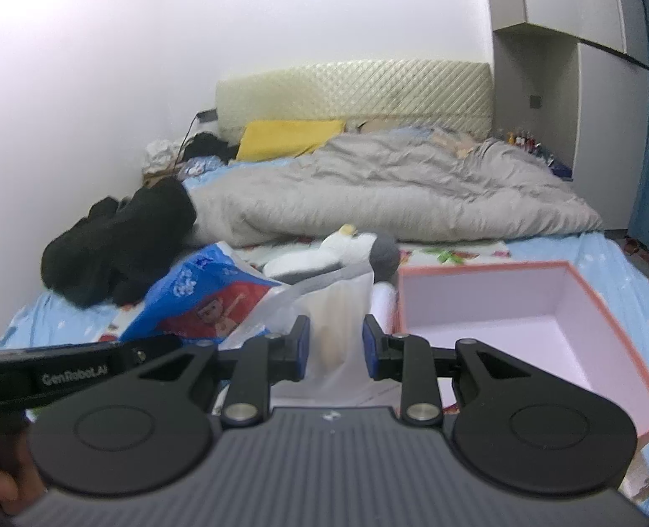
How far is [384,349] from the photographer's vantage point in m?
0.109

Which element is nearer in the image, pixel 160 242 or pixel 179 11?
pixel 160 242

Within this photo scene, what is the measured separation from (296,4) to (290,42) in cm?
28.7

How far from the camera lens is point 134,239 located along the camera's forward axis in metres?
0.658

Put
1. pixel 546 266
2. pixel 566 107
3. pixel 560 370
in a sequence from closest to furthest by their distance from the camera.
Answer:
pixel 560 370 < pixel 546 266 < pixel 566 107

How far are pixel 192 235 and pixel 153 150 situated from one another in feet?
4.411

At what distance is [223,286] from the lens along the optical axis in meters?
0.197

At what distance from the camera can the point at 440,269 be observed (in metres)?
0.460

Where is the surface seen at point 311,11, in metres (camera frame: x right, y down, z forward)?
(-0.099, -1.623, 1.519)

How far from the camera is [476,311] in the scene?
1.587ft

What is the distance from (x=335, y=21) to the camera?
154.7 centimetres

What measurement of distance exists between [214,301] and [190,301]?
0.63 inches

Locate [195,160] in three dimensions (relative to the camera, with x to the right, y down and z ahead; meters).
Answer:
(-0.813, -0.639, 1.765)

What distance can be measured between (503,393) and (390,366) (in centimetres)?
4.5

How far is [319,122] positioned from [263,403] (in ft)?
6.416

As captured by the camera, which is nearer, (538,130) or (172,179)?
(172,179)

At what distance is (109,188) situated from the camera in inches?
59.01

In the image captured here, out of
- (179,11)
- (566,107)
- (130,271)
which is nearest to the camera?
(130,271)

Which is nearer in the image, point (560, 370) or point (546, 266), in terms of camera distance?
point (560, 370)

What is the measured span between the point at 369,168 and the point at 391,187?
174 millimetres

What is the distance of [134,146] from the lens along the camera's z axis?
1.652 meters

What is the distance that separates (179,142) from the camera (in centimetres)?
184.1

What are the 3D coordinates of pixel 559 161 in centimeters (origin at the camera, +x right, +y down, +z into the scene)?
(149.5, -63.3, 148.0)
